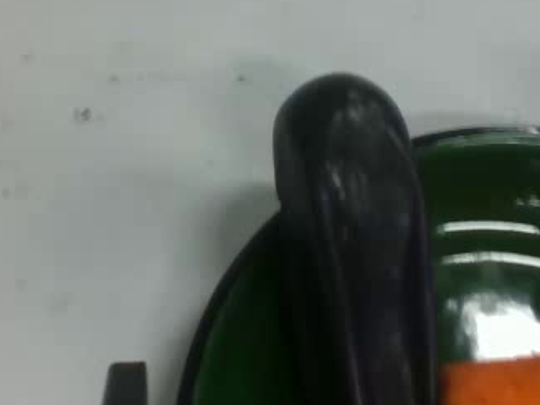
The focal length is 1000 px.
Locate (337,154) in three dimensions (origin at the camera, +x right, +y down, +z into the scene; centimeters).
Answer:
(2.0, -1.4, 30.3)

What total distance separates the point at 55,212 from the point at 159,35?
8.4cm

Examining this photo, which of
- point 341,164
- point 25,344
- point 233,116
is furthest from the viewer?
point 233,116

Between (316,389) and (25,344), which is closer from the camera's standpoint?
(316,389)

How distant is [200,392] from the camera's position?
31.5 centimetres

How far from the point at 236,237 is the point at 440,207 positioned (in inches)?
2.88

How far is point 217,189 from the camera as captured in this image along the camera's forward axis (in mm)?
373

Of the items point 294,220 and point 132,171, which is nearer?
point 294,220

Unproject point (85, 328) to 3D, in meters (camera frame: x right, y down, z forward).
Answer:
(-0.066, 0.045, 0.350)

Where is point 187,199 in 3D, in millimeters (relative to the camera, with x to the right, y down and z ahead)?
(-31, -1, 371)

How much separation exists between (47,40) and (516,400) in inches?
8.76

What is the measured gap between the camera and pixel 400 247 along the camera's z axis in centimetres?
30.2

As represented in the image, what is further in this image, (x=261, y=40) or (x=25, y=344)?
(x=261, y=40)

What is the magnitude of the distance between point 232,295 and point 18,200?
0.096 metres

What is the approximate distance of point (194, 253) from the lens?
1.192 feet

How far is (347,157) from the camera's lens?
303mm

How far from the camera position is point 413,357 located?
0.300m

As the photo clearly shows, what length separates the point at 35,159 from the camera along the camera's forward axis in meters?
0.374

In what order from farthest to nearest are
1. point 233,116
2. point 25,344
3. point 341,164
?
point 233,116 > point 25,344 > point 341,164

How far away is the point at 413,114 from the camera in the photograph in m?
0.389

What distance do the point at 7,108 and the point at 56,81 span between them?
2.2 centimetres

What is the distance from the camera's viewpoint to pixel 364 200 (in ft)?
0.986

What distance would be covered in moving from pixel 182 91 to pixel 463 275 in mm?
126
